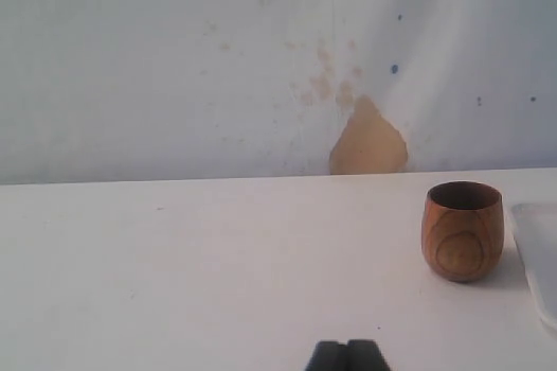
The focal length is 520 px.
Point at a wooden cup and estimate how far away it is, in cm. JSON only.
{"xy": [462, 225], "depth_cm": 38.7}
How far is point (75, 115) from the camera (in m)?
0.632
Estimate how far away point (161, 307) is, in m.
0.403
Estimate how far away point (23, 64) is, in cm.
60.3
